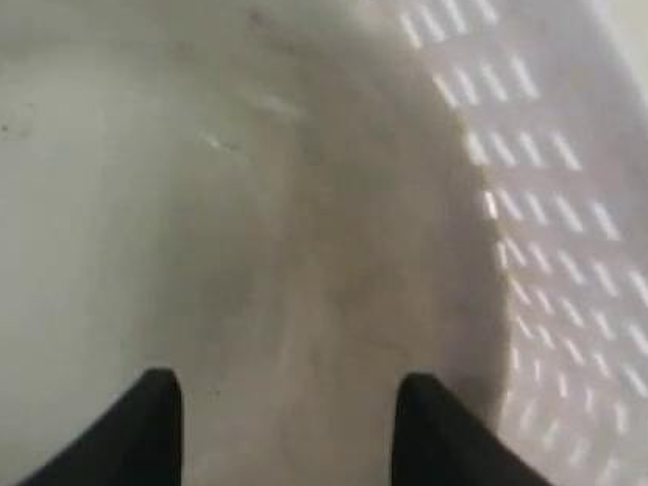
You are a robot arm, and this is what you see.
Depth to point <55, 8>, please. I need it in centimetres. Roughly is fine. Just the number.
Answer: 14
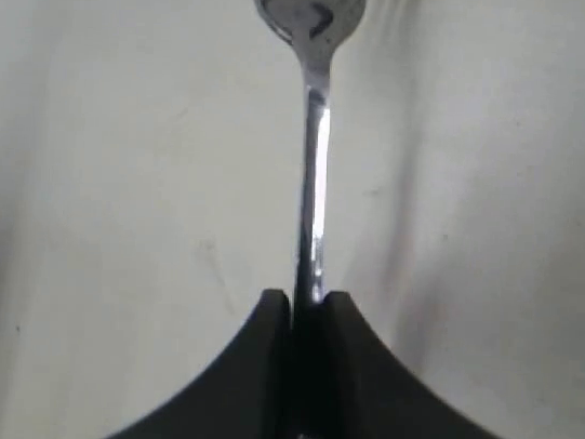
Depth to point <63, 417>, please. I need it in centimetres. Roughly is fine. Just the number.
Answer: 20
